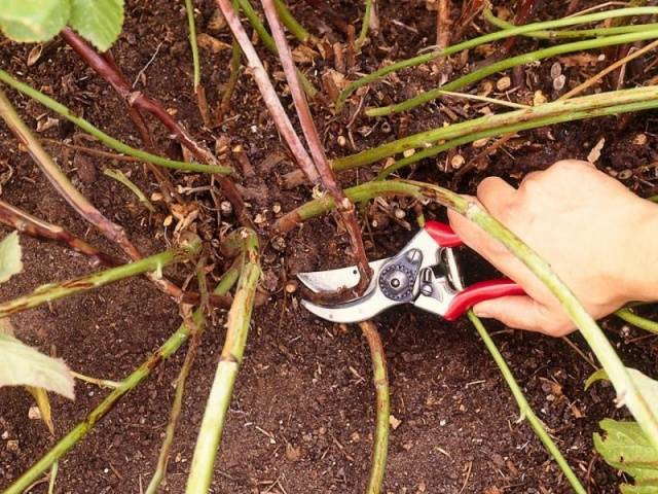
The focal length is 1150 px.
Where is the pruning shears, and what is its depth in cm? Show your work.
Location: (408, 281)
Edges: (301, 302), (515, 283)
Size in the image = √((515 - 301)² + (302 - 283)²) = 215 px
Physical size ≈ 15.5 cm
Distance = focal length × physical size / size in the image = 1150 × 15.5 / 215 = 82.9 cm
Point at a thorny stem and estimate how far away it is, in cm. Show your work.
Location: (156, 112)
Edges: (64, 28), (249, 219)
Size in the image = √((249 - 64)² + (219 - 28)²) = 266 px
Physical size ≈ 17.0 cm
Distance = focal length × physical size / size in the image = 1150 × 17.0 / 266 = 73.5 cm
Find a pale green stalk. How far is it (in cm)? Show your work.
Location: (130, 186)
Edges: (106, 168), (154, 209)
Size in the image = √((154 - 106)² + (209 - 168)²) = 63 px
Physical size ≈ 4.7 cm
Distance = focal length × physical size / size in the image = 1150 × 4.7 / 63 = 85.8 cm
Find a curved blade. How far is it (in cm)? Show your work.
Location: (352, 308)
Edges: (306, 309), (400, 303)
Size in the image = √((400 - 306)² + (309 - 303)²) = 94 px
Physical size ≈ 6.8 cm
Distance = focal length × physical size / size in the image = 1150 × 6.8 / 94 = 83.2 cm
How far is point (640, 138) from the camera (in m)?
0.896
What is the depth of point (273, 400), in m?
0.886
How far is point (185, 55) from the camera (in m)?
0.904
